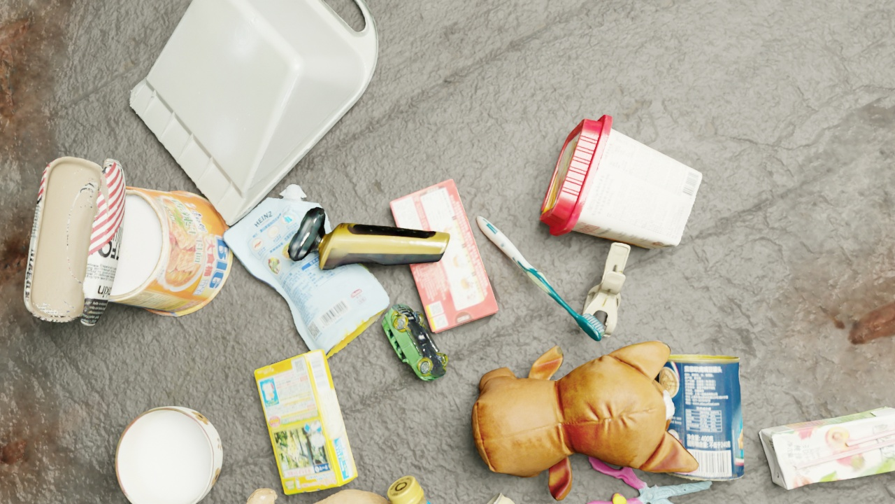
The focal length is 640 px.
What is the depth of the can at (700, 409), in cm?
61.4
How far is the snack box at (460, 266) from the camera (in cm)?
69.6
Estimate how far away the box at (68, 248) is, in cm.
62.2
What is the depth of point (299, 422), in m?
0.669
